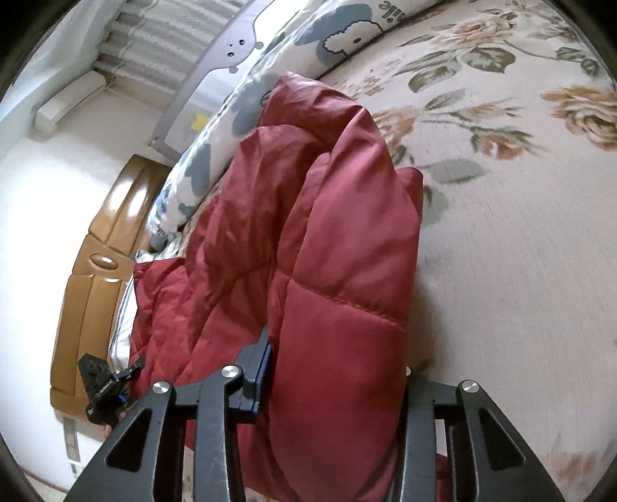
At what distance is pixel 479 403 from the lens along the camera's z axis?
5.4 centimetres

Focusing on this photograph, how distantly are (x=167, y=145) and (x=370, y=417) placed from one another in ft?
5.905

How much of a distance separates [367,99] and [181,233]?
930 millimetres

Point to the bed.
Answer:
(293, 43)

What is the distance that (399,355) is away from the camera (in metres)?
0.073

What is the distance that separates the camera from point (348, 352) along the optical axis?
0.244 ft

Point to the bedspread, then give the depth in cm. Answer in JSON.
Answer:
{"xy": [501, 270], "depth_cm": 11.3}

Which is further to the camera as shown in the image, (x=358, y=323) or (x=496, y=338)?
(x=496, y=338)

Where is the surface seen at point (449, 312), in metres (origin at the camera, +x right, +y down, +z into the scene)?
(0.088, 0.031, 0.132)

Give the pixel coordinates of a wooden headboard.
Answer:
[89,278]

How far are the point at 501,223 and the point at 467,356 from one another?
89mm

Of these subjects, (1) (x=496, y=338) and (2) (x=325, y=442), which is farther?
(1) (x=496, y=338)

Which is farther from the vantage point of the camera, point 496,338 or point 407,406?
point 496,338

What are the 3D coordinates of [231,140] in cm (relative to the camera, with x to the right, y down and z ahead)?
(-24.4, -37.2, 62.0)

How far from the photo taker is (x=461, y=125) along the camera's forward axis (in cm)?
16.2

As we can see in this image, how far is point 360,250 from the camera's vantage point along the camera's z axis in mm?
81

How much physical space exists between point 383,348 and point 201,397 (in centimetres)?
6.2

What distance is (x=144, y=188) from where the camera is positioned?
120.6cm

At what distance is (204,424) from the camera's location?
0.168ft

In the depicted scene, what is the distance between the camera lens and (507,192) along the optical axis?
0.120 meters
